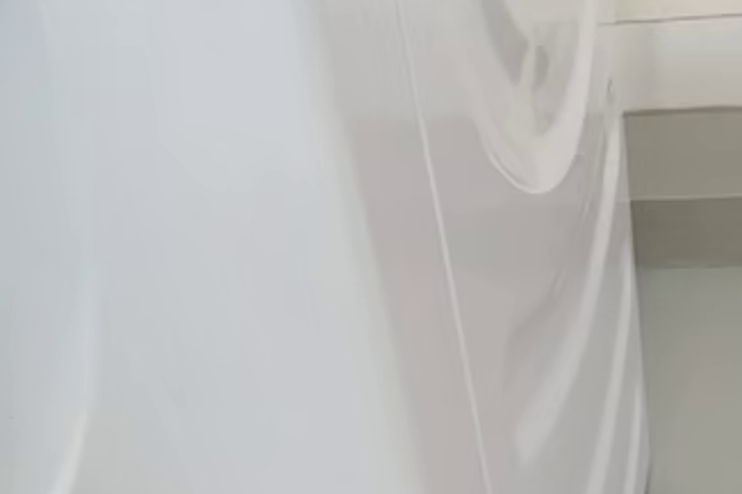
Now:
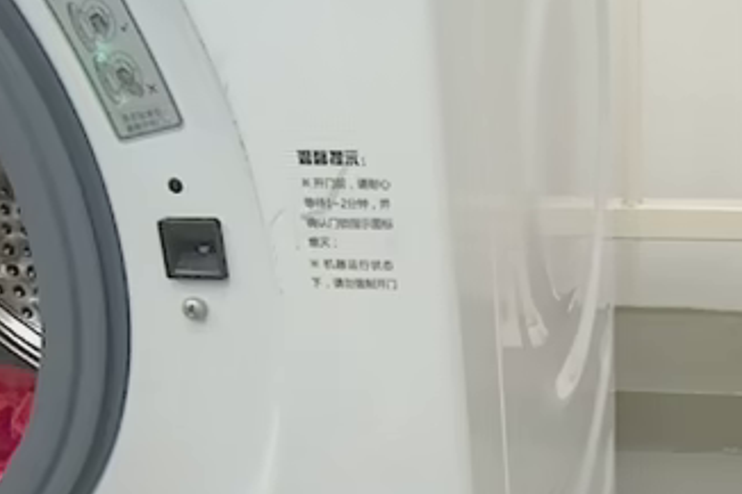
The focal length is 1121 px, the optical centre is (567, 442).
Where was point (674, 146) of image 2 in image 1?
out of view
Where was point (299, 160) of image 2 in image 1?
out of view
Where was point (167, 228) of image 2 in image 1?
out of view
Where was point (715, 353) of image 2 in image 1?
out of view
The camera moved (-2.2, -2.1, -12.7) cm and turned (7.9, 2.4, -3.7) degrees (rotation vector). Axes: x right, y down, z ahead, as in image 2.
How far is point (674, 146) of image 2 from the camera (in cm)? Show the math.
In image 1: out of view, so can't triangulate
Estimated depth: about 129.4 cm
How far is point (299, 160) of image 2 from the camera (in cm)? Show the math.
In image 1: out of view, so can't triangulate
Estimated depth: about 34.7 cm
